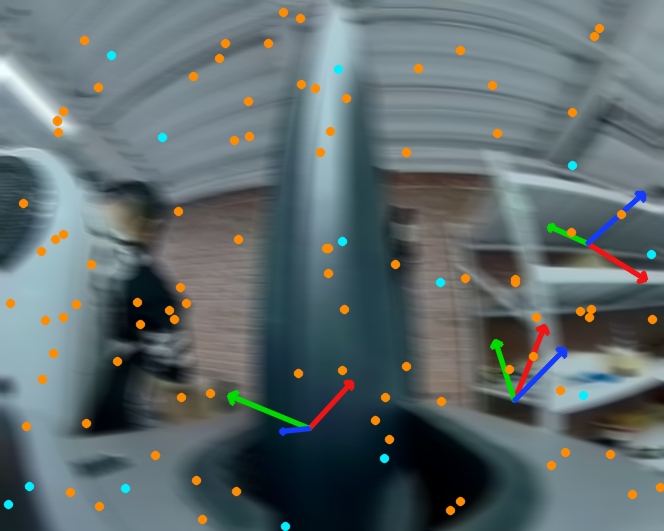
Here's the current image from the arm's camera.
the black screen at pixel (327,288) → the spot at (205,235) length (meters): 2.03
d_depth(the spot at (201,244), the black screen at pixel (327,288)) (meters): 1.69
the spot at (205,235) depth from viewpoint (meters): 1.79
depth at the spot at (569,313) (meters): 0.97
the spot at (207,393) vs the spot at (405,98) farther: spot at (405,98)
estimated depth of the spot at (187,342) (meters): 1.46
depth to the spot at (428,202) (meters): 1.48
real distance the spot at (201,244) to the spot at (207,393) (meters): 1.18
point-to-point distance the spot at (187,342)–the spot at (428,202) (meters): 1.97
